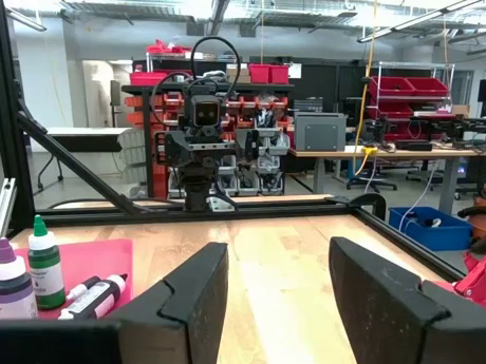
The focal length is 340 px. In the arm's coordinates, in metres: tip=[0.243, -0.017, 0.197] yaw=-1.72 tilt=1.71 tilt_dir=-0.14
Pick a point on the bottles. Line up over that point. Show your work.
Bottles: at (14, 276)
Where the gripper would land: below the picture
Error right in the picture ~ -0.248 m
Error up in the picture ~ 0.212 m
Picture right, in the arm's axes = (cos(yaw), sin(yaw)) = (cos(-1.72), sin(-1.72)) = (-0.149, -0.989)
Picture up, in the arm's axes = (-sin(yaw), cos(yaw)) = (0.989, -0.149)
Move = error right * picture right + error up * picture up = -0.248 * (-0.149, -0.989) + 0.212 * (0.989, -0.149) = (0.247, 0.214) m
Goal = tip + move = (0.243, -0.017) + (0.247, 0.214) = (0.490, 0.197) m
Distance to move = sqrt(0.247**2 + 0.214**2) = 0.327 m
Already lined up (within 0.02 m)? 0.327 >= 0.02, so no
